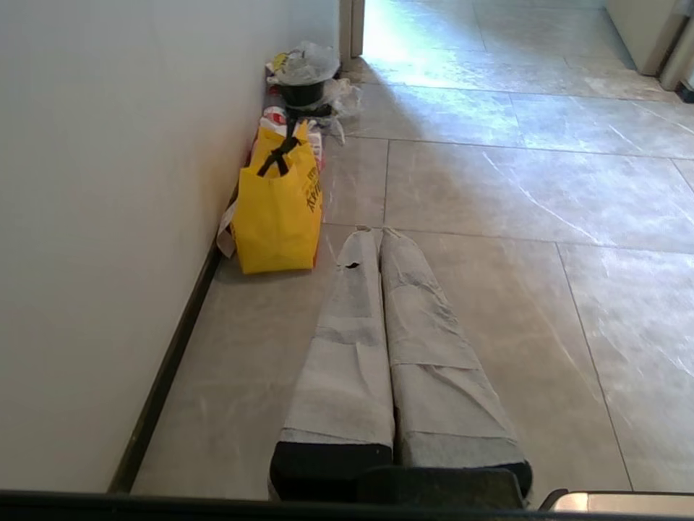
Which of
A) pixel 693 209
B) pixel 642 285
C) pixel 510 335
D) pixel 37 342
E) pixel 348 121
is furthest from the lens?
pixel 348 121

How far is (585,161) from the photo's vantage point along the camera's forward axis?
53.93 inches

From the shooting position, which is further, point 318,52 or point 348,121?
point 348,121

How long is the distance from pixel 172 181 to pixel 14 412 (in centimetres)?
44.5

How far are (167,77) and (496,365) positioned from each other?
0.76 m

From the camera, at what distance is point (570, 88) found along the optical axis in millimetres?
1707

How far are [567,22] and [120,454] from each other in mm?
2473

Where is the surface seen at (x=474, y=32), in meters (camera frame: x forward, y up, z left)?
(2.100, 1.008, -0.561)

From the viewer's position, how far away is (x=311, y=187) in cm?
99.0

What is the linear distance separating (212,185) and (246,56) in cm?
38.2

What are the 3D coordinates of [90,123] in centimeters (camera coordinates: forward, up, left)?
(56.0, 16.6, 31.2)

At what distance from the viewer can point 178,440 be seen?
75.0 centimetres

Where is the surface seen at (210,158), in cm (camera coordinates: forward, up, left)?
(97.5, 21.2, 28.6)

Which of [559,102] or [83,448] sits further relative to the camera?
[559,102]

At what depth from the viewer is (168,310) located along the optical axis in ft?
2.68

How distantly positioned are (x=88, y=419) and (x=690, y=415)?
0.95 metres

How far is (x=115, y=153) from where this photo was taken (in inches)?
24.35

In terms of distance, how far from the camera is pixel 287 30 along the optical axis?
1.57m

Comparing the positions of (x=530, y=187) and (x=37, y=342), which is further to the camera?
(x=530, y=187)

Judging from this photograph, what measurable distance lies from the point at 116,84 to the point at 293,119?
0.82 m

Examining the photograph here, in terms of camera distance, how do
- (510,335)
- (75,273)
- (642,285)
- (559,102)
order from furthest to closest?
1. (559,102)
2. (642,285)
3. (510,335)
4. (75,273)

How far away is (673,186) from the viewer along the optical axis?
1294 mm

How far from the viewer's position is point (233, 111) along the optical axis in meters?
1.09
